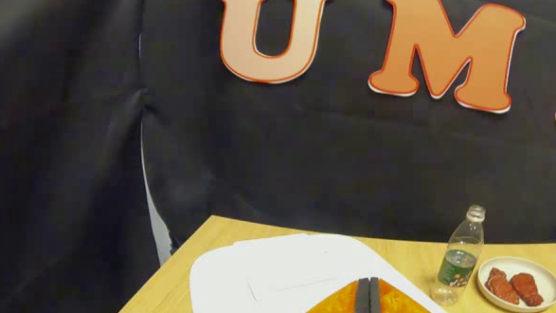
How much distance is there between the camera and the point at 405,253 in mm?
606

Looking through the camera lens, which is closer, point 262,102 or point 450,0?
point 450,0

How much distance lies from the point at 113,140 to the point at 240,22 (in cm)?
49.9

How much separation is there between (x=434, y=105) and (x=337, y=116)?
0.755 ft

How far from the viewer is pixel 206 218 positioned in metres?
0.991

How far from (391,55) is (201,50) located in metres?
0.518

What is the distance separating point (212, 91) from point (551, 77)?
0.903 metres

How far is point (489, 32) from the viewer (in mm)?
516

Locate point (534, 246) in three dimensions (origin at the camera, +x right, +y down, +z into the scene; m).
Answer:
(0.654, 0.280, 0.551)

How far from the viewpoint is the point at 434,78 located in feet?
1.948

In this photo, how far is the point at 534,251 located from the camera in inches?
20.84

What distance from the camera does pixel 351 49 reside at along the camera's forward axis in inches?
25.25

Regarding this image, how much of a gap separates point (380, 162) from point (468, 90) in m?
0.292

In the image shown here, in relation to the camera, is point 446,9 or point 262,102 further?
point 262,102

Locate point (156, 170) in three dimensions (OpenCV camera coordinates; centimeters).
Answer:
(-40.3, 4.8, 94.0)

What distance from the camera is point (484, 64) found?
1.784ft

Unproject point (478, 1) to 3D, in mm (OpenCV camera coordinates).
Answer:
(434, -427, 505)

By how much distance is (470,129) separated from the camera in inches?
23.66

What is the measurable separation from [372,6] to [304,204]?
1.951ft

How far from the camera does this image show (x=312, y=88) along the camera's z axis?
0.702 metres

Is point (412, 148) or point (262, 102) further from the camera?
point (262, 102)
